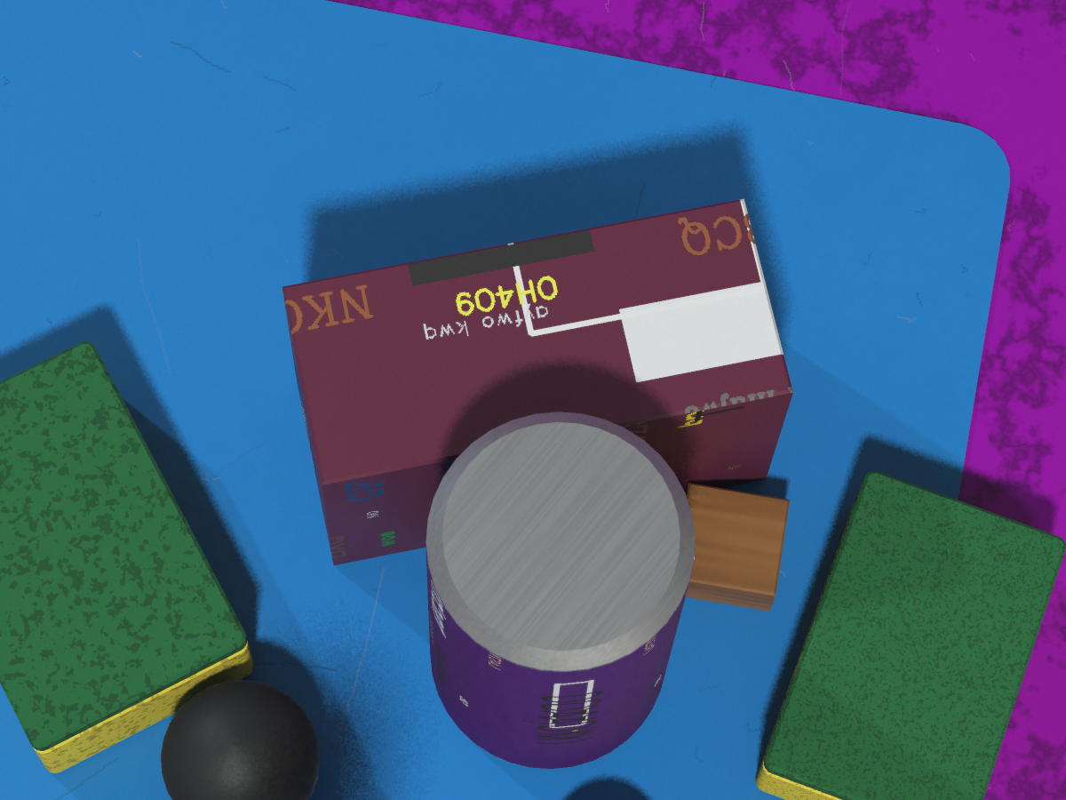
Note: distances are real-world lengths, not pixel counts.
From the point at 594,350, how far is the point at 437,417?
45 millimetres

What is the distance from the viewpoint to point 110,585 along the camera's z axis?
82.6cm

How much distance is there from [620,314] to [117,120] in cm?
18.8

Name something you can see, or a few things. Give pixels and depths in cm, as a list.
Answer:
- can [555,587]: 73.9 cm
- ball [240,746]: 80.5 cm

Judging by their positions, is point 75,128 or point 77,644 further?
point 75,128

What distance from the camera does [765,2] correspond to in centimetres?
92.8

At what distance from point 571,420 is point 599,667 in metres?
0.062

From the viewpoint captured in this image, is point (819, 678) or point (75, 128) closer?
point (819, 678)

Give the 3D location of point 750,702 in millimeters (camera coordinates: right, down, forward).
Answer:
(61, 85, 856)

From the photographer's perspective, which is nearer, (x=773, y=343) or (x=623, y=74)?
(x=773, y=343)

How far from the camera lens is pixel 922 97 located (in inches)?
36.17

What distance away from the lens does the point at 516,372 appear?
2.634ft

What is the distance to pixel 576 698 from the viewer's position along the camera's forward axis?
765 millimetres

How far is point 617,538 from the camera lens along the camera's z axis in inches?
29.28

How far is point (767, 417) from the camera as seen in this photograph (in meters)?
0.820

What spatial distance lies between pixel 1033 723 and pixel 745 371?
0.140 metres

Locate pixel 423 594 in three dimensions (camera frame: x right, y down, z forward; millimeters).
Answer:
(-31, 55, 864)

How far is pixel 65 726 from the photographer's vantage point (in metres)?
0.813
